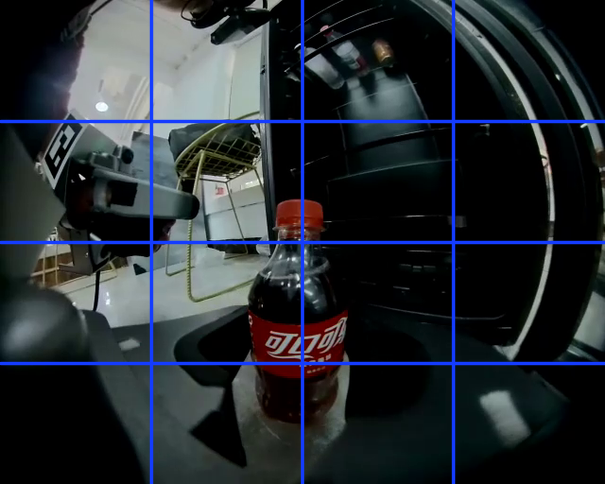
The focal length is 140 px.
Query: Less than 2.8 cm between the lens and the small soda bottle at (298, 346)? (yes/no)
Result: No.
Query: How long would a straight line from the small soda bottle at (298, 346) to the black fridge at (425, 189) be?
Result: 32.7 cm.
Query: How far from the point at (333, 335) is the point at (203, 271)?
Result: 65.0 cm.
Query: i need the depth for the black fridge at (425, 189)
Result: 21.7 cm.
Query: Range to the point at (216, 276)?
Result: 47.8 cm.
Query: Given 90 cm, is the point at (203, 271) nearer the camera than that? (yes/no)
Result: Yes.
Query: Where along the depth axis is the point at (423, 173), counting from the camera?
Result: 21.4 cm.
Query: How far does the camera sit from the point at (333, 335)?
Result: 6.2 cm.
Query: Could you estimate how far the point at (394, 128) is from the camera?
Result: 32.0 cm.
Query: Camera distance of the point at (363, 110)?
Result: 36.3 cm.
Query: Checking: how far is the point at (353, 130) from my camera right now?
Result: 40.1 cm.
